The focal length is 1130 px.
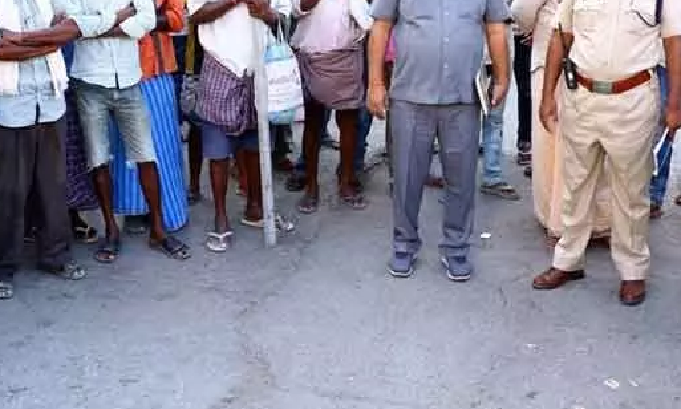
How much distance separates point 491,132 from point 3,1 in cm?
325

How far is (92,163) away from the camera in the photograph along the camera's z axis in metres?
5.88

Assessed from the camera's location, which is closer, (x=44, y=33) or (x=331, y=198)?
(x=44, y=33)

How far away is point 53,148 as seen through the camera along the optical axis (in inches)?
219

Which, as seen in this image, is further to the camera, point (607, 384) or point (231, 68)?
point (231, 68)

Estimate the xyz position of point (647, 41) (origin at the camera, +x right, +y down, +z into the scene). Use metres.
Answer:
(1.43, -0.76, 5.31)

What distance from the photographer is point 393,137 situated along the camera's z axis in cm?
592

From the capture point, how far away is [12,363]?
4835 millimetres

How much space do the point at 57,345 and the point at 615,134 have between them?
2760 millimetres

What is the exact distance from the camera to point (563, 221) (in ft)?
18.8

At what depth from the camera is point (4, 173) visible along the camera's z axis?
17.9 feet

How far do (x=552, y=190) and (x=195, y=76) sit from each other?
7.05ft

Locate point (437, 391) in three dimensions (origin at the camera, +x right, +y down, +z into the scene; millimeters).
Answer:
(397, 765, 4669)

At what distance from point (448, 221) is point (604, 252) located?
1.01 meters

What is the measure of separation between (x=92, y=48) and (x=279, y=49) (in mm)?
1081

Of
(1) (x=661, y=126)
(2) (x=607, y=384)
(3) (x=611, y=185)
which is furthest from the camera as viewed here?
(1) (x=661, y=126)

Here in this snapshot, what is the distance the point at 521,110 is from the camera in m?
7.72

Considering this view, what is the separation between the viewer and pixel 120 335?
202 inches

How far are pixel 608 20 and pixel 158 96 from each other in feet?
7.95

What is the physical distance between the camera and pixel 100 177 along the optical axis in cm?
599

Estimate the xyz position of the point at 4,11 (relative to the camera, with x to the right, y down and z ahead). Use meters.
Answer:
(-1.56, -0.90, 5.20)

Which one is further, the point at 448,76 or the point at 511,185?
the point at 511,185

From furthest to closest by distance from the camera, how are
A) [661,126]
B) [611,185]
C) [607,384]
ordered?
[661,126] → [611,185] → [607,384]
